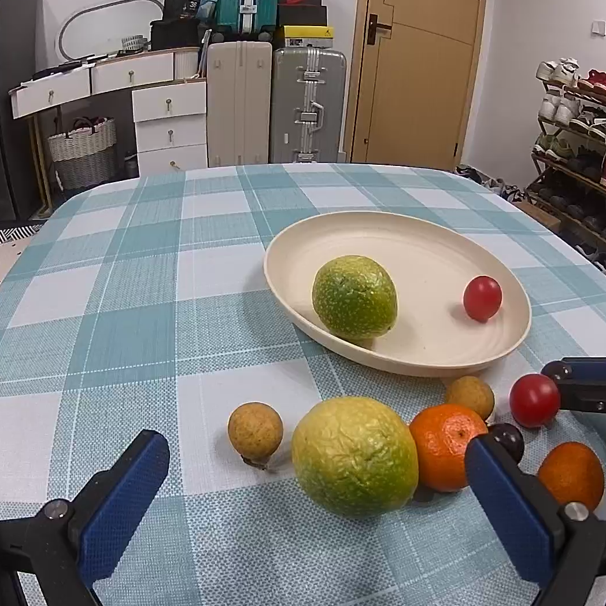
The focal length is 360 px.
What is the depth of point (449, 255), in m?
0.335
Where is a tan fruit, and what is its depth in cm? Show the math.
Pixel: (254, 428)
Endpoints: (230, 416), (277, 447)
Apparent size = √((277 − 230)² + (447 − 416)²) = 56 px
Physical size ≈ 2.7 cm
Distance = focal length × physical size ÷ apparent size = 360 × 2.7 ÷ 56 = 17.4 cm
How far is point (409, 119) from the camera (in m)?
2.156
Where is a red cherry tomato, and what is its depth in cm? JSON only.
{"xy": [481, 292], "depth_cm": 25.4}
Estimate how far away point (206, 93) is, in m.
1.379
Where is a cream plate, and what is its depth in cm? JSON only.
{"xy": [430, 261], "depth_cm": 32.2}
